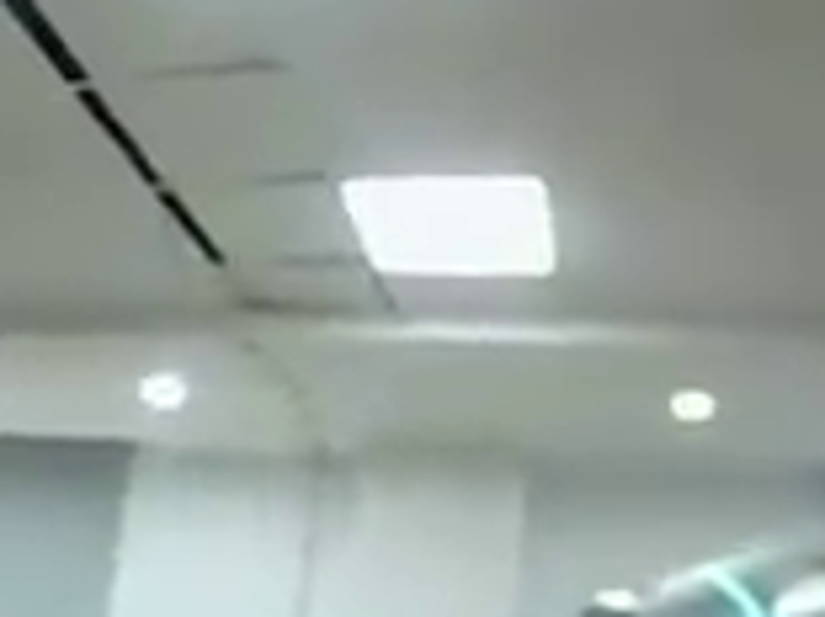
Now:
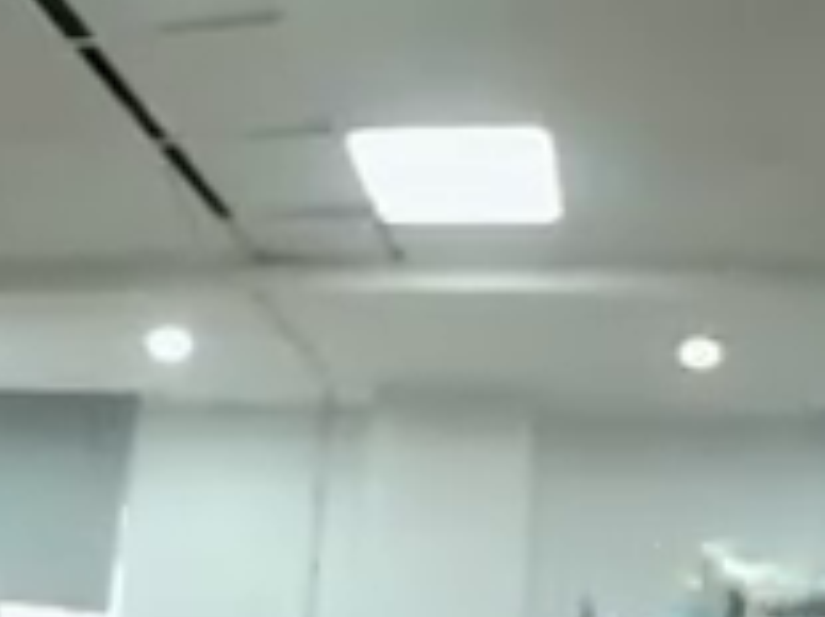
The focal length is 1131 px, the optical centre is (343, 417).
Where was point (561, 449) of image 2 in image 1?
[553, 501]
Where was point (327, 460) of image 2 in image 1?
[318, 510]
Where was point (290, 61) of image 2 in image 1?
[287, 107]
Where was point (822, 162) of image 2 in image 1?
[815, 212]
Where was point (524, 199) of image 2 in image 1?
[517, 250]
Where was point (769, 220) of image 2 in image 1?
[762, 270]
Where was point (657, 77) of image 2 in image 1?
[651, 126]
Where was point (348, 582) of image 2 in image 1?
out of view
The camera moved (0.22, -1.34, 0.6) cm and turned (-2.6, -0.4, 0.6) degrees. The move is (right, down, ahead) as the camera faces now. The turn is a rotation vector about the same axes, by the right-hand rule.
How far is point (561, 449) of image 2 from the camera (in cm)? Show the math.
In image 1: (553, 501)
Lens distortion: small
Without the rotation = (553, 501) rotated by (2.6, 0.4, -0.6) degrees = (561, 447)
Parallax in y = 447 - 449 = -2 px, too small to triangulate
Depth ~ 534.7 cm
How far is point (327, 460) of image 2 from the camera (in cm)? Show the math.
In image 1: (318, 510)
Lens distortion: small
Without the rotation = (318, 510) rotated by (2.6, 0.4, -0.6) degrees = (327, 459)
Parallax in y = 459 - 460 = -1 px, too small to triangulate
Depth ~ 548.9 cm
